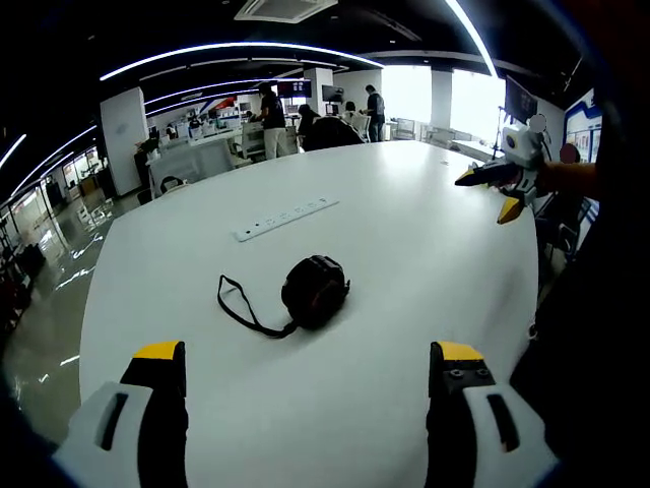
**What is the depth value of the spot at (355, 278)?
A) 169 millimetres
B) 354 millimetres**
B

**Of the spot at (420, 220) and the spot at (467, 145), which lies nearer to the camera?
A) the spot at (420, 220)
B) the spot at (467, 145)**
A

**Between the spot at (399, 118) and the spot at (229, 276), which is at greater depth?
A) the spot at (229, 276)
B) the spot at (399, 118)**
B

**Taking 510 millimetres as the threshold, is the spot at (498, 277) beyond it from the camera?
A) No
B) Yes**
A

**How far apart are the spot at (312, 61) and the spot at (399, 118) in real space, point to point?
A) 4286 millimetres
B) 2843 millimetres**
B

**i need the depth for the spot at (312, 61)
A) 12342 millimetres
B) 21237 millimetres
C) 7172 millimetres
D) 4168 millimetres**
D

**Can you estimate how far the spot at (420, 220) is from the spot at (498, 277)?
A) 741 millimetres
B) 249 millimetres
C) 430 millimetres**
B

